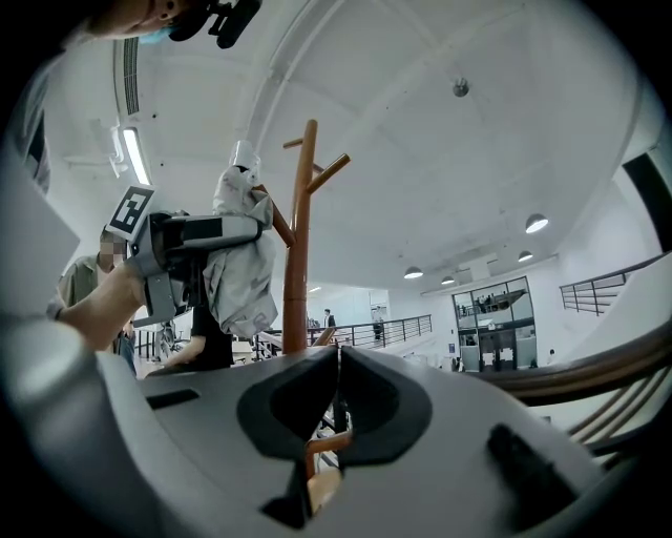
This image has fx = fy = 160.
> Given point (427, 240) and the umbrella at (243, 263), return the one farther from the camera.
Probably point (427, 240).
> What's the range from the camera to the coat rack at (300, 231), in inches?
9.6 in.
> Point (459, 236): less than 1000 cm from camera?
Yes.
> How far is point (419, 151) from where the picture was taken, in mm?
Somewhere near 2245 mm.
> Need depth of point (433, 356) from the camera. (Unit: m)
The depth is 6.060 m.
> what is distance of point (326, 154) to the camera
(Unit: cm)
Point (326, 154) sits about 235.1 cm away.
